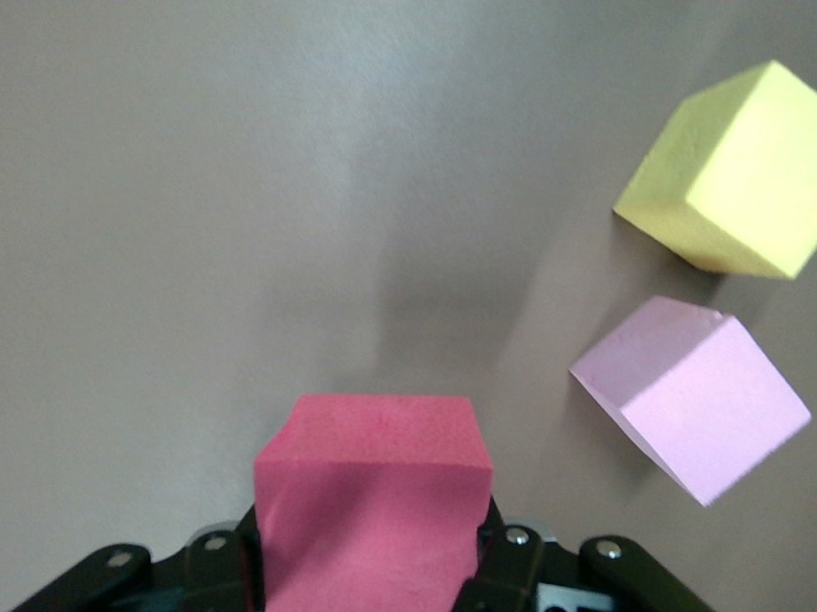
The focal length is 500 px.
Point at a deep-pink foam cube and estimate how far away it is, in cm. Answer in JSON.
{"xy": [373, 483], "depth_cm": 11.8}
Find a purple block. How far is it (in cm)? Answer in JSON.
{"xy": [679, 375], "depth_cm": 19.9}
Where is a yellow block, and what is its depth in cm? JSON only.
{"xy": [721, 190], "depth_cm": 19.1}
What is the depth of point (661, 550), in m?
0.284
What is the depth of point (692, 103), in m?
0.230
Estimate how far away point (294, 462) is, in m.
0.117
